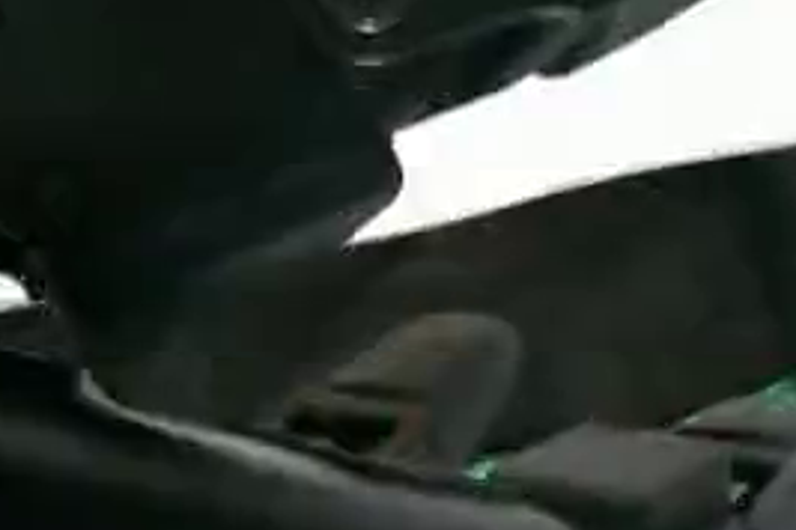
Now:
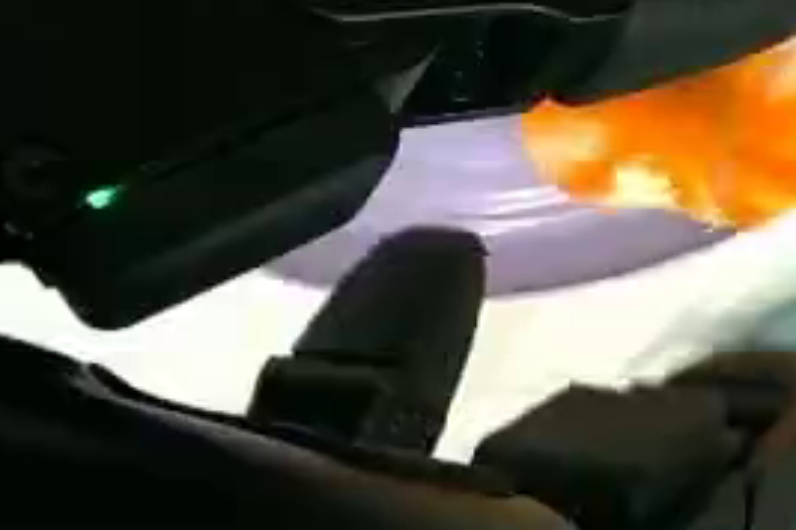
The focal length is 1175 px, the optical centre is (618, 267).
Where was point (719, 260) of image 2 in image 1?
out of view
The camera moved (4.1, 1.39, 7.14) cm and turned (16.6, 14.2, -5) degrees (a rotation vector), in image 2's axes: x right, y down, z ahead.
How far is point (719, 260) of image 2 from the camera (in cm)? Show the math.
Same point in image 1: out of view, so can't triangulate
Estimated depth ≈ 40.0 cm
